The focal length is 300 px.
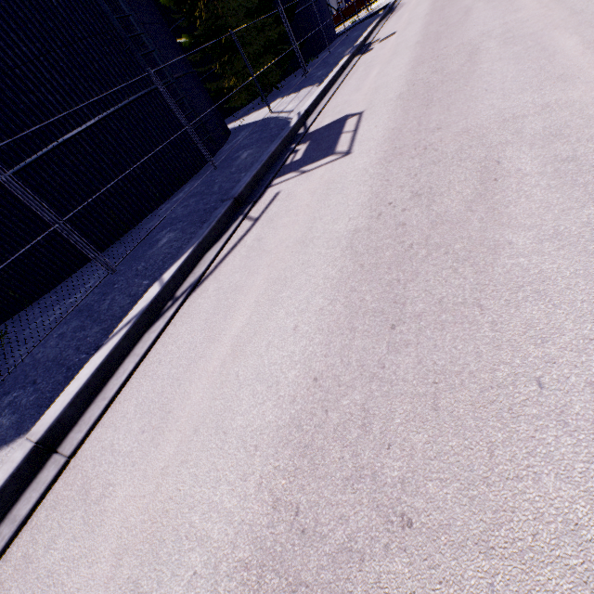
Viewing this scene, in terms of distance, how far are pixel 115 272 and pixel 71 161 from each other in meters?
4.40

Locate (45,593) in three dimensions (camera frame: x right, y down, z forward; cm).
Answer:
(-191, 225, 226)

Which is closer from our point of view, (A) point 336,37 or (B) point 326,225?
(B) point 326,225

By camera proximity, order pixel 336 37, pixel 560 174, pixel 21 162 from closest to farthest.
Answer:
pixel 560 174 → pixel 21 162 → pixel 336 37

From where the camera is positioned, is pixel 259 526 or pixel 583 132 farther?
pixel 583 132

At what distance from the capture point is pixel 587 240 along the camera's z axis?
2117 mm

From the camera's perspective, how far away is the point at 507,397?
170 centimetres

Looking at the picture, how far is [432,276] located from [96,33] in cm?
1264

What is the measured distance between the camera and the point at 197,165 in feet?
39.1

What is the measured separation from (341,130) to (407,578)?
7.55 m

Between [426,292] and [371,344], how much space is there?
65cm

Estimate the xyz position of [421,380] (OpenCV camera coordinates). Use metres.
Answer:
(0.84, 0.56, 2.00)

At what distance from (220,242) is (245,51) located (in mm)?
18846

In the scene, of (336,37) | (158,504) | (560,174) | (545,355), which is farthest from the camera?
(336,37)

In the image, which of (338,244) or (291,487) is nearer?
(291,487)

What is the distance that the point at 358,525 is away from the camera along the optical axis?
162 cm

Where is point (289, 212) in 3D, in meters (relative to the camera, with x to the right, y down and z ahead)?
(-0.13, -1.44, 5.05)

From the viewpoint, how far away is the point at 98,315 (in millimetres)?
5969

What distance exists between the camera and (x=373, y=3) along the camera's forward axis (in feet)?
127

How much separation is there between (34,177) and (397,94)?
10.0 metres

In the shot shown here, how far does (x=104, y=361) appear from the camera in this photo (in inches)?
155

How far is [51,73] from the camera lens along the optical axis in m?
8.32

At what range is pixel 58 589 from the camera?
2.23 m
